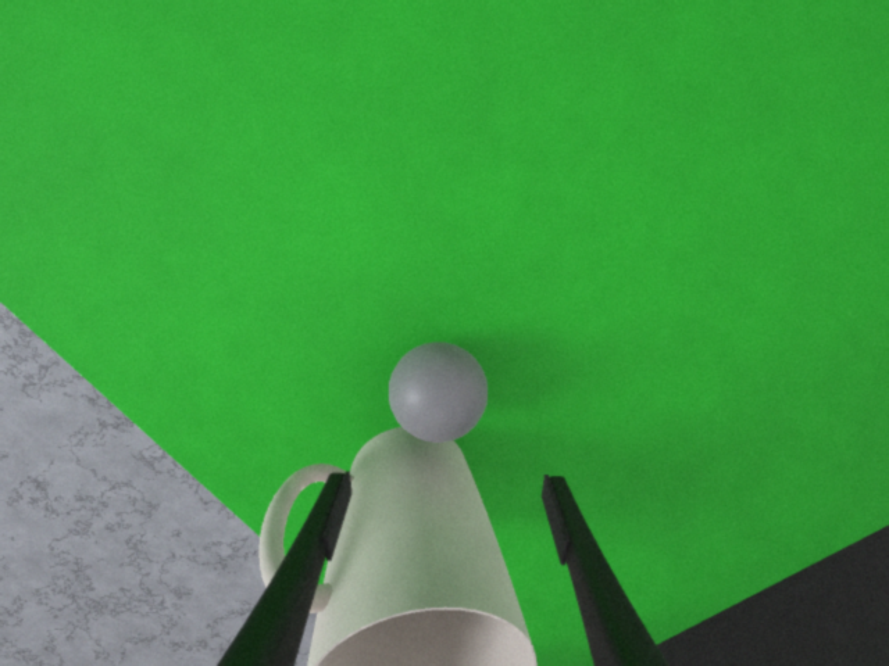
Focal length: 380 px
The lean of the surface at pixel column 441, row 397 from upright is 68 deg.
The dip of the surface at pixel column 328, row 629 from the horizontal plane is 89 deg.
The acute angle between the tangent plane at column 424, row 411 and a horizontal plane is 22 deg.
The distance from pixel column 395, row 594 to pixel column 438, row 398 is 3.2 inches.
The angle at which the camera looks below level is 69 deg.
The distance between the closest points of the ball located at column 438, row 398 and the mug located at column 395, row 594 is 0.5 inches.
